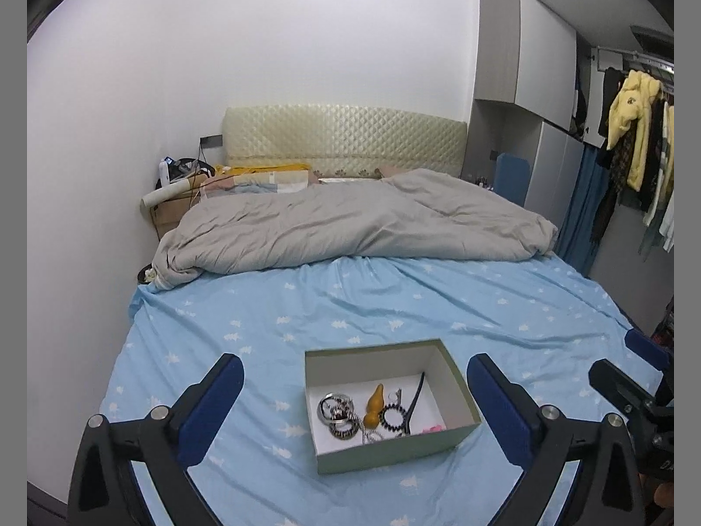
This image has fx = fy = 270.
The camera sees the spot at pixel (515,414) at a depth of 6.4 cm.
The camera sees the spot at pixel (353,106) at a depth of 160.4 cm.
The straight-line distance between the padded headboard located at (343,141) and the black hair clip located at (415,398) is 166.9 cm.
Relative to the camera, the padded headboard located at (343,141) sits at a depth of 170.5 cm.
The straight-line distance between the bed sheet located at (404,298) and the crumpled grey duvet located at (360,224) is 29.5 cm.
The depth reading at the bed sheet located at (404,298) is 70.9 cm.
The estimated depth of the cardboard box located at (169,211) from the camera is 133.7 cm.
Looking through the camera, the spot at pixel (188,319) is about 55.6 cm away.
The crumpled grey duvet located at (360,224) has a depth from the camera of 87.0 cm.
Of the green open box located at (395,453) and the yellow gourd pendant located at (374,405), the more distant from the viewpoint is the yellow gourd pendant.
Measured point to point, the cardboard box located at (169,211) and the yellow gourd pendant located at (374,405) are 156.7 cm apart.
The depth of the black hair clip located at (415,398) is 44.5 cm.
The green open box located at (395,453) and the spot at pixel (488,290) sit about 62.1 cm from each other.
